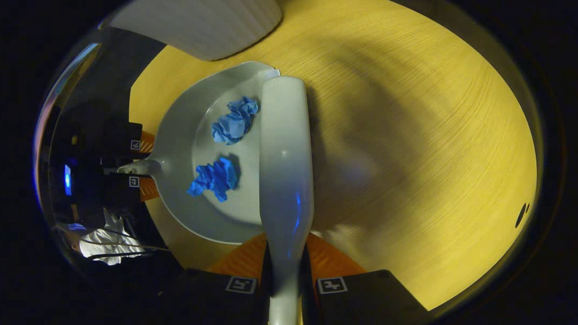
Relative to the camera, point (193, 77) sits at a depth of 0.205 meters.
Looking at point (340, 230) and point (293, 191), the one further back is point (340, 230).
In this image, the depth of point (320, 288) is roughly 0.059 meters.
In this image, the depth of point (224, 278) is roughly 0.063 meters.
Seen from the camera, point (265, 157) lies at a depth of 0.114 meters.
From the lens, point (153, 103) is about 0.243 meters away.
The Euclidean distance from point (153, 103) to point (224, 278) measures 0.362 meters.
